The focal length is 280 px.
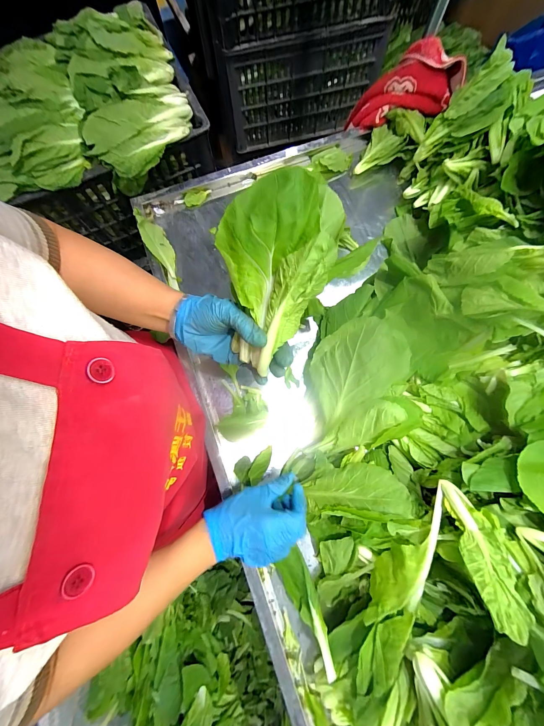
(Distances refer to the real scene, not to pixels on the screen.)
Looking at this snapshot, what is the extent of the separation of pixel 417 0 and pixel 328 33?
0.658 m

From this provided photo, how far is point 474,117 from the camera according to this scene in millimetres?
419

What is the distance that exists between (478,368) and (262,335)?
1.070ft

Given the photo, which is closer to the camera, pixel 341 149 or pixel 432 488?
pixel 432 488

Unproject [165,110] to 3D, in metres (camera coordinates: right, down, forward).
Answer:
(-0.191, -0.454, 0.498)

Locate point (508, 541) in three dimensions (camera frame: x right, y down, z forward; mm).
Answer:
(258, 194, 303)

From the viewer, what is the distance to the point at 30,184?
1.533 ft

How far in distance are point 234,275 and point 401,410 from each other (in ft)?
0.896

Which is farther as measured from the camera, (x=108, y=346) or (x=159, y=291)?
(x=159, y=291)

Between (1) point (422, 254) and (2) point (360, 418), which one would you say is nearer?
(2) point (360, 418)

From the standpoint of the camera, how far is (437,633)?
0.356 meters

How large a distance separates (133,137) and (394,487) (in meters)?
0.683

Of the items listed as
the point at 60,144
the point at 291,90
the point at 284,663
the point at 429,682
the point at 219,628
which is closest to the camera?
the point at 429,682

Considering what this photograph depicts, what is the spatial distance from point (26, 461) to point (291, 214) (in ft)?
0.876

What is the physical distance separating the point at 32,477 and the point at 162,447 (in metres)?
0.086

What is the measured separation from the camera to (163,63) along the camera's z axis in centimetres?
52.9

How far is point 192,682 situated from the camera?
56.2 cm

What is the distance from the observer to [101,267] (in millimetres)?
315

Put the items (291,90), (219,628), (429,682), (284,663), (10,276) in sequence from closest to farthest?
(10,276) → (429,682) → (284,663) → (219,628) → (291,90)

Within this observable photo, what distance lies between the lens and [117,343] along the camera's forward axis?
0.216 metres

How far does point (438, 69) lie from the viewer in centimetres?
46.3

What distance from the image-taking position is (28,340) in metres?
0.176

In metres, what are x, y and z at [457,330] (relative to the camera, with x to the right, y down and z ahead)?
(0.260, -0.045, 0.388)
